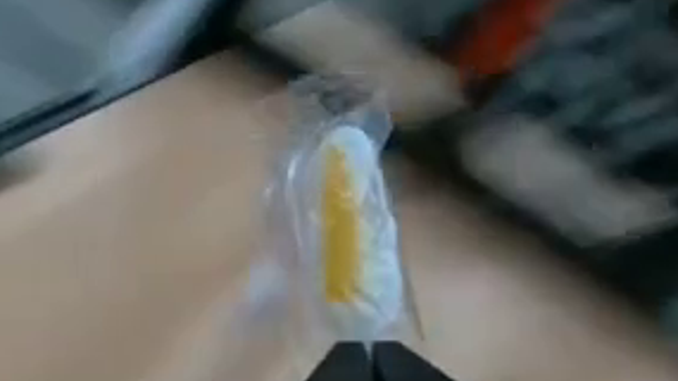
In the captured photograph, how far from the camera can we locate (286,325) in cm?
36.2

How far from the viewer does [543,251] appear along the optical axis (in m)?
0.513

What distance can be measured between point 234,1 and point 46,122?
182 millimetres

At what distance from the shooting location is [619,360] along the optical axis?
1.486 ft

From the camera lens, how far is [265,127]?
0.490 metres

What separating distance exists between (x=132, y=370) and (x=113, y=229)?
0.083 m

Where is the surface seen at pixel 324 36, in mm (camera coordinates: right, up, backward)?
(-12, 117, -601)

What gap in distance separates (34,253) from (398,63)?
363mm

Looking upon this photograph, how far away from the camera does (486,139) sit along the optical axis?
571 mm

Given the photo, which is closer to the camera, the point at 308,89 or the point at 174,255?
the point at 174,255

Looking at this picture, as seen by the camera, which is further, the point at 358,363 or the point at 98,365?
the point at 98,365

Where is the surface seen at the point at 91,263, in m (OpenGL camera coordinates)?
(-0.112, -0.033, -0.341)

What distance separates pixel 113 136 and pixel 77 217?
0.074 m

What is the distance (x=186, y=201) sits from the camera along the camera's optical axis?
401mm

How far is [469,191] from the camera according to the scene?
53.2cm

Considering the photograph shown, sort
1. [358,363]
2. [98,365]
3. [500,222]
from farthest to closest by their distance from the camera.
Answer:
1. [500,222]
2. [98,365]
3. [358,363]

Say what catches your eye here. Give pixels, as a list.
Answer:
- wrapped toothbrush [336,236]

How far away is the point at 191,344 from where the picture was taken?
0.328m
